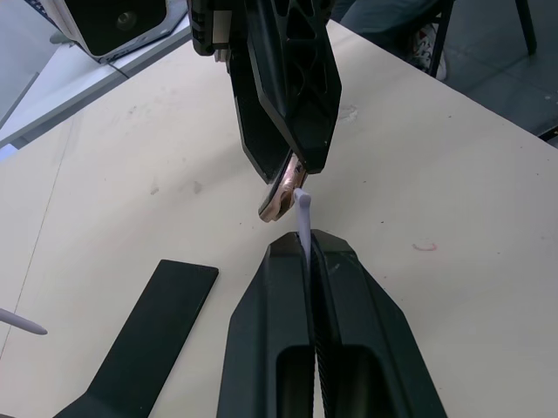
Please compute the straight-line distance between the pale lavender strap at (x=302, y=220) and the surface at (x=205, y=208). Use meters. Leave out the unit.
0.198

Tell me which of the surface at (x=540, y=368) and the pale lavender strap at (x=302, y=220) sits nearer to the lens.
pale lavender strap at (x=302, y=220)

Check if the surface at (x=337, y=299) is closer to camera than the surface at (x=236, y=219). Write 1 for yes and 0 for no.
1

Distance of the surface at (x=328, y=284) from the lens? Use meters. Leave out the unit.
0.070

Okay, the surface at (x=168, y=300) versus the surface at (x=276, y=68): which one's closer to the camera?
surface at (x=276, y=68)

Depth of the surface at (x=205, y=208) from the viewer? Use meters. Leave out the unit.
0.281

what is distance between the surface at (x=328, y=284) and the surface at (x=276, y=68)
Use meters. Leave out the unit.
0.070

